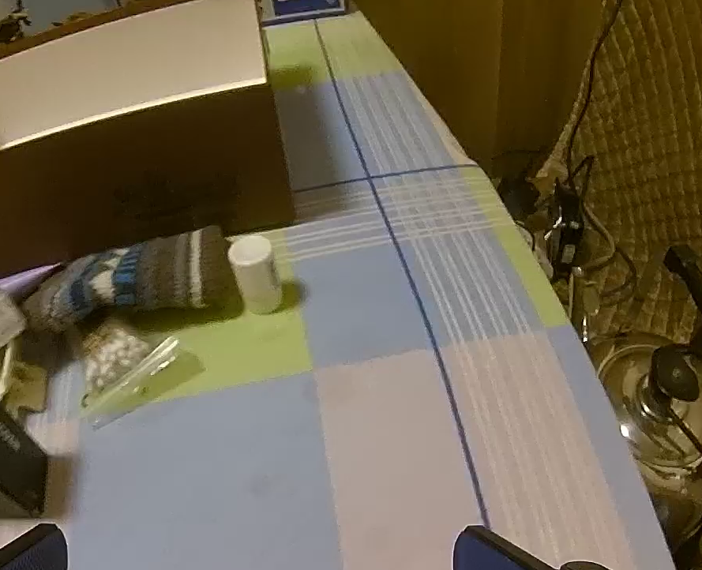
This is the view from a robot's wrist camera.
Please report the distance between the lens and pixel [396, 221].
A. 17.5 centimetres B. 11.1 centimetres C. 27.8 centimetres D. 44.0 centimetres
D.
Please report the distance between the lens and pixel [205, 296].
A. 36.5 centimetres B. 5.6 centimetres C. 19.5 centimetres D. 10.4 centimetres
A.
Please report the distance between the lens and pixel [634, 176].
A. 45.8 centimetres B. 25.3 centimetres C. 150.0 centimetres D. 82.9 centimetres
D.
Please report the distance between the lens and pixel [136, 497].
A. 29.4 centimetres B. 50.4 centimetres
A.
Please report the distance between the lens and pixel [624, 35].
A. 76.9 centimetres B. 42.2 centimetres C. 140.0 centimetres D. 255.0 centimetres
A.
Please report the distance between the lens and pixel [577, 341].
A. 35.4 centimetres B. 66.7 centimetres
A.
